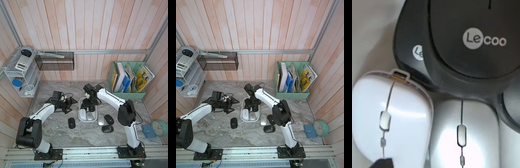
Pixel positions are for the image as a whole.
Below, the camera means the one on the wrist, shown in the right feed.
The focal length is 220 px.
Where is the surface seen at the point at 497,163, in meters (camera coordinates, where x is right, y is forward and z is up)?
(0.048, 0.174, -0.055)

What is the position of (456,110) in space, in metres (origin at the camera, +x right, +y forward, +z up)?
(0.016, 0.169, -0.017)

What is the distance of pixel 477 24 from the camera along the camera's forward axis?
97mm

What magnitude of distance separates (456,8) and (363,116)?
0.095 metres

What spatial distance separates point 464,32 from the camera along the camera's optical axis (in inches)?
3.89

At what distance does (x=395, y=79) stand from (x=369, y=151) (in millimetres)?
62

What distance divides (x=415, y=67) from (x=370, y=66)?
0.030 metres

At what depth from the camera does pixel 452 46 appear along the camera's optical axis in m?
0.101

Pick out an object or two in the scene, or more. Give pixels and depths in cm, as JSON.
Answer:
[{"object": "white mouse", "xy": [390, 119], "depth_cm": 15.1}]

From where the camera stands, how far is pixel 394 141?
0.532ft

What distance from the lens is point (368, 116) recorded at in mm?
157

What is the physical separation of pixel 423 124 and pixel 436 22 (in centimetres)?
6.9

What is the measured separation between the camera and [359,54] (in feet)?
0.463

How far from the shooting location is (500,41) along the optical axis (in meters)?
0.097

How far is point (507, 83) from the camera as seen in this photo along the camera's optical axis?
4.23 inches
